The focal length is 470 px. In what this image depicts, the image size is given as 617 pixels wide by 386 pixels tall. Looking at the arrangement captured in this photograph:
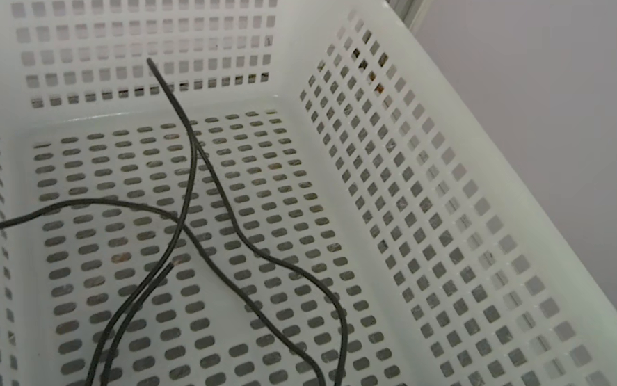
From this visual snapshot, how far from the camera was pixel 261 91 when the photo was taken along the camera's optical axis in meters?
0.353

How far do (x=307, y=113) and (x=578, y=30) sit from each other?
188 millimetres

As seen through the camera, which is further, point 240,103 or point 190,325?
point 240,103

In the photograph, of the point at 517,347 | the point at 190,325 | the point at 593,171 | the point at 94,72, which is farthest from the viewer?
the point at 593,171

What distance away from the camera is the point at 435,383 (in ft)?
0.875

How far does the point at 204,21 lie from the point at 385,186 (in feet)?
0.505

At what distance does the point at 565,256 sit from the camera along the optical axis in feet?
0.703

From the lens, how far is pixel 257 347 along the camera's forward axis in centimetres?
25.6

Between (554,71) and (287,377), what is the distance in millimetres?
263

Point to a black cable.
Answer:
[201,172]

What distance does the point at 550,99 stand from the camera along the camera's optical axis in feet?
1.115

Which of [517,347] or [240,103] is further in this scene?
[240,103]

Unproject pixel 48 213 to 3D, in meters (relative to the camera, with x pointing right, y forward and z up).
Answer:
(-0.149, 0.261, -0.010)

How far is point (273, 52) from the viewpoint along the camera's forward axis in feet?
1.111

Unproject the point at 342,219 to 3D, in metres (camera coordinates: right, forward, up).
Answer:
(0.022, 0.313, -0.015)

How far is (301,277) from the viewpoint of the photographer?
28.6 centimetres

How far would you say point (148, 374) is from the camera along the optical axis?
0.233 metres

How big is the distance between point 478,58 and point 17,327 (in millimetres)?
360
